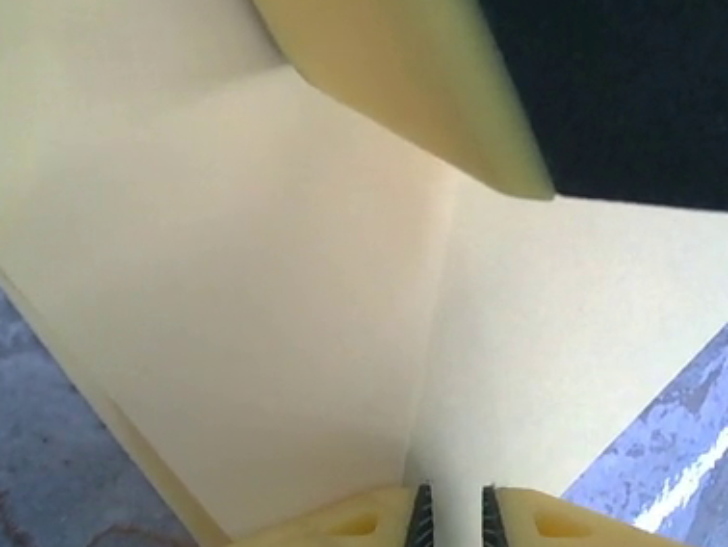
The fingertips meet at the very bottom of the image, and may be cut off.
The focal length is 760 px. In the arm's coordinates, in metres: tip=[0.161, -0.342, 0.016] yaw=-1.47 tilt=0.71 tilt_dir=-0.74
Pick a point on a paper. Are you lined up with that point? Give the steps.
Paper: at (295, 311)
Where the gripper would land if lowered straight down: (434, 518)
Offset right in the picture ≈ -0.019 m
Offset up in the picture ≈ 0.028 m
Picture right, in the arm's axes = (cos(yaw), sin(yaw)) = (cos(-1.47), sin(-1.47)) = (0.101, -0.995)
Picture up, in the arm's axes = (-sin(yaw), cos(yaw)) = (0.995, 0.101)
Move = offset right × picture right + offset up × picture up = -0.019 × (0.101, -0.995) + 0.028 × (0.995, 0.101) = (0.026, 0.022) m
Target = tip + move = (0.161, -0.342) + (0.026, 0.022) = (0.187, -0.320) m
Length of the move = √(0.026² + 0.022²) = 0.034 m
Lined up (within 0.02 m)? 0.034 ≥ 0.02, so no
